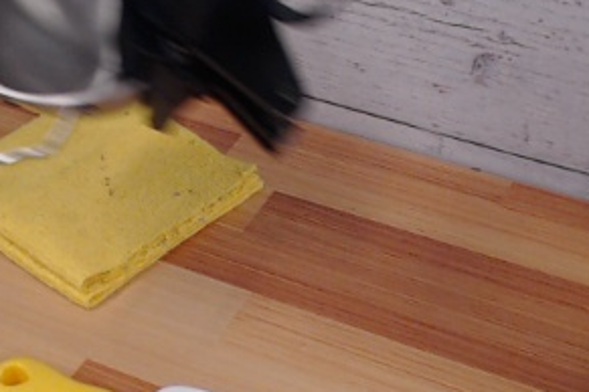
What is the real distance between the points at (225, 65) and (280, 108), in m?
0.021
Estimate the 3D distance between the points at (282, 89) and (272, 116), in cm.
1.5
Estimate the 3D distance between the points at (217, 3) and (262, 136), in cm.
4.8
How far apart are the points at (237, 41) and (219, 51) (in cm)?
0.7
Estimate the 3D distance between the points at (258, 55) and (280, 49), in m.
0.008
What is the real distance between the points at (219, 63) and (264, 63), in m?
0.014
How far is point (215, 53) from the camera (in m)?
0.383
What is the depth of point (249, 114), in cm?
40.1
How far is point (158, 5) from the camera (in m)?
0.382
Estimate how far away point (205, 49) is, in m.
0.383
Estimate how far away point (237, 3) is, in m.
0.390
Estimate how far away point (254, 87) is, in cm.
38.2
